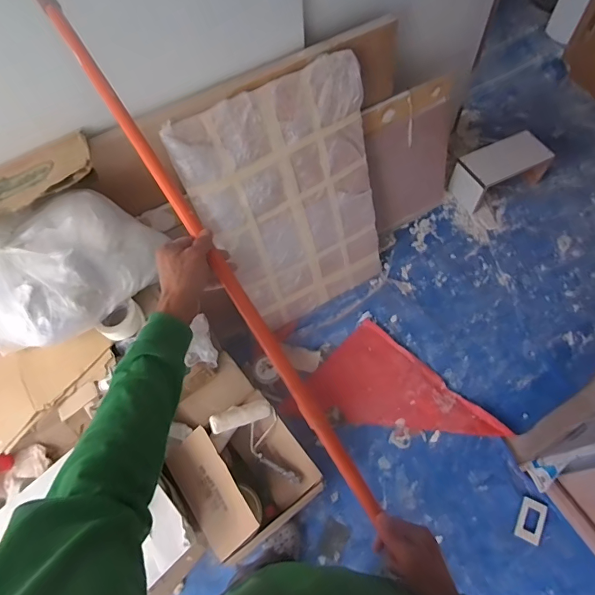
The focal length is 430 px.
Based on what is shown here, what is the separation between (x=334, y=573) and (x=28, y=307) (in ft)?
2.628

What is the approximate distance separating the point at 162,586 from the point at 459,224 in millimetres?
1734

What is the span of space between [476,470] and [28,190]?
1530 mm

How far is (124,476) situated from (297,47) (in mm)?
1234

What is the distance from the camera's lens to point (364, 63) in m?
1.369

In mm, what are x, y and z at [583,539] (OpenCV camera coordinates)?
(864, 731, 1291)

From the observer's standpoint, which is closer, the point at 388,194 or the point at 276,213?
the point at 276,213

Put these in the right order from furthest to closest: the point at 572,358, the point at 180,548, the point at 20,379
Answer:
the point at 572,358
the point at 20,379
the point at 180,548

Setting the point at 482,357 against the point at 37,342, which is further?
the point at 482,357

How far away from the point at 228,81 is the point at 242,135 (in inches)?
8.27

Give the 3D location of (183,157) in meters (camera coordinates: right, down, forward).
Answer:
(-0.310, -0.381, 1.164)

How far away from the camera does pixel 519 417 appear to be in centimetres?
152.8

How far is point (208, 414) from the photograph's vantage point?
1.351 meters

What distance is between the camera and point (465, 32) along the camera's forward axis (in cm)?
159.6

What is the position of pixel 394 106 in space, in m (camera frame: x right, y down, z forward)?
(0.338, -0.665, 1.491)

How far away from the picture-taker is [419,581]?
48.7 centimetres

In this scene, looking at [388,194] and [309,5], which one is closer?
[309,5]

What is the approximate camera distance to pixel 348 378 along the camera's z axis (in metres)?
1.630

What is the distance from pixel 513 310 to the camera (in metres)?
1.727

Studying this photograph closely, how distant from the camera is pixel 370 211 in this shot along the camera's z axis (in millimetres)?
1597

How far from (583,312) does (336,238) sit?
1040 millimetres

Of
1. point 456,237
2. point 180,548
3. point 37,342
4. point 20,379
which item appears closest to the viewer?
point 37,342

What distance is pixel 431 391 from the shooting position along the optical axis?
1.562 m
